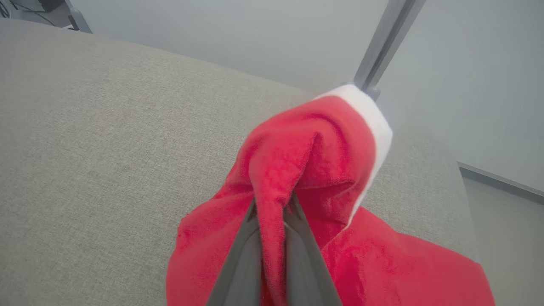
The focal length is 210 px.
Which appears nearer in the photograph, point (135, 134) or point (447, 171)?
point (135, 134)

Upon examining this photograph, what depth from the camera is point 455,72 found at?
47.8 centimetres

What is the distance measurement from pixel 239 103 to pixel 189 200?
166 mm

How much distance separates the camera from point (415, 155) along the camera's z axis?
30.9cm

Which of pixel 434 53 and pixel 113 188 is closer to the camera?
pixel 113 188

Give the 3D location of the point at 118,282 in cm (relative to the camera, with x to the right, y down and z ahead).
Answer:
(-12.9, 9.5, 17.3)

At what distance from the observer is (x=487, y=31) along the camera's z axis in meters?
0.401

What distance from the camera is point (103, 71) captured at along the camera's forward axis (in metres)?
0.323

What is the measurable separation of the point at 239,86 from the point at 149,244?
25.5 centimetres

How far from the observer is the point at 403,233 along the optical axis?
226 mm

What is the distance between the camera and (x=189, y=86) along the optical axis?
32.0cm

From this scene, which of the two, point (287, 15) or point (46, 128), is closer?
point (46, 128)

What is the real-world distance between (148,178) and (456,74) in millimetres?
671

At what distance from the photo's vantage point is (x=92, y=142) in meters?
0.241

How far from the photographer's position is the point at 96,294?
0.548 feet

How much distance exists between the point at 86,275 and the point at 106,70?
1.021ft

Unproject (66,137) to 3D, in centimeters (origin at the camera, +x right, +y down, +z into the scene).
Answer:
(-24.5, -4.0, 24.2)

